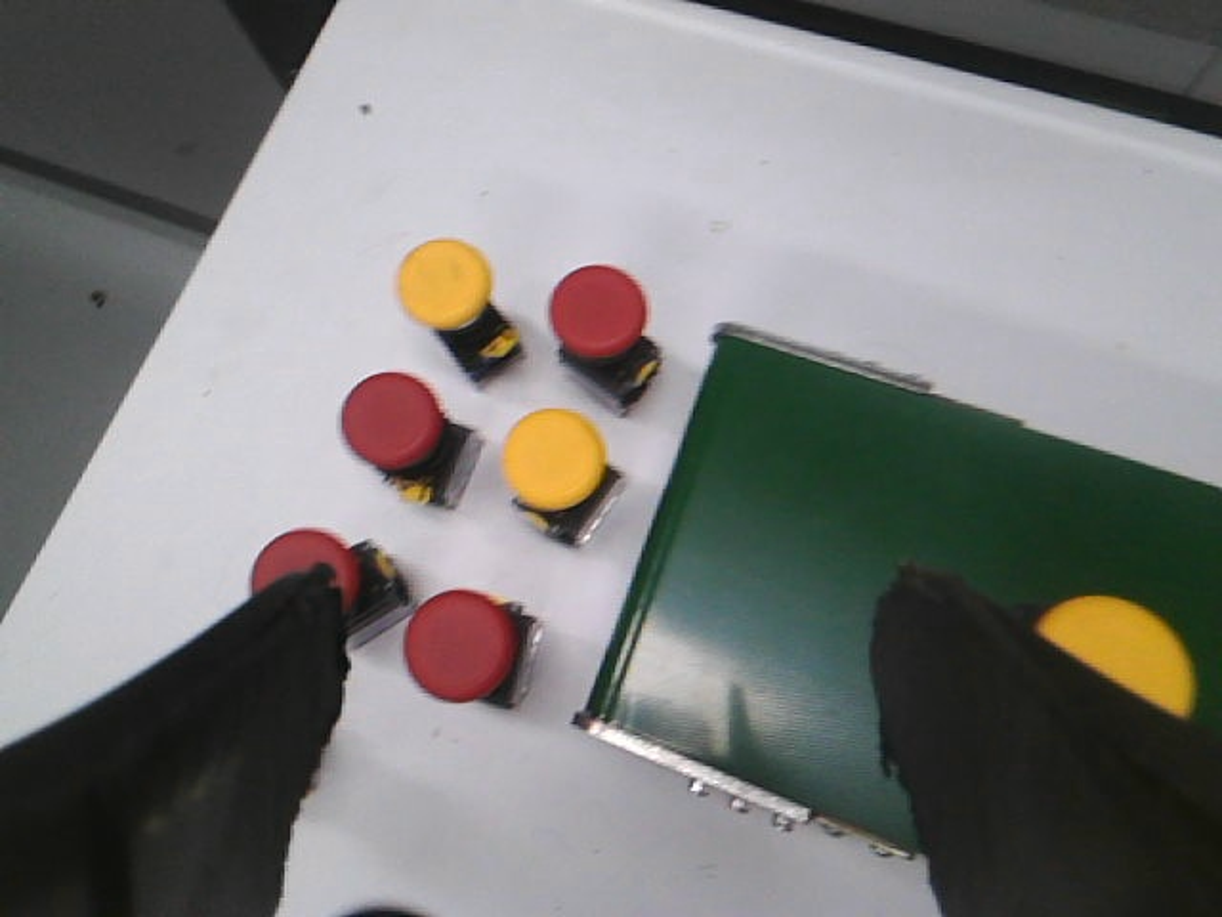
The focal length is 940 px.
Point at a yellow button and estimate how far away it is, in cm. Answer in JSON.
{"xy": [443, 276], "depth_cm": 36.2}
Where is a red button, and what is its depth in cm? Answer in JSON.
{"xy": [461, 640], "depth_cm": 32.0}
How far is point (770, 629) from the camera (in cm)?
31.8
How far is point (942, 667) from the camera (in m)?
0.10
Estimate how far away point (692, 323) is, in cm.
42.9
